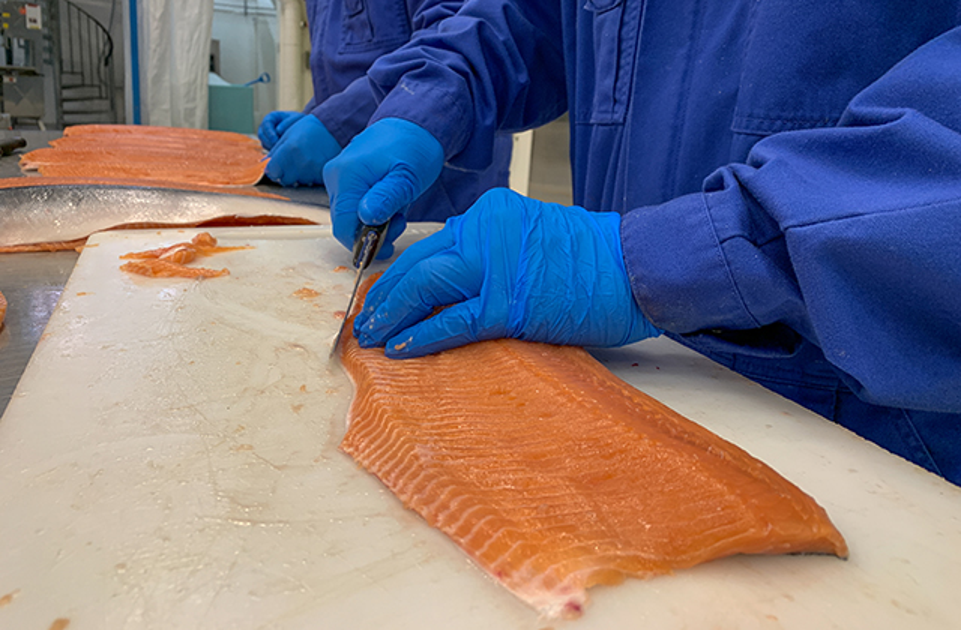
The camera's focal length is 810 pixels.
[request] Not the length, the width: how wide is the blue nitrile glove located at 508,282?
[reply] 10.5 centimetres or so.
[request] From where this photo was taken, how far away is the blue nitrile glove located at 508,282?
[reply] I'd say 56.5 centimetres.
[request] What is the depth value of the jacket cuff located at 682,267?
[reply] Looks like 53.9 centimetres.
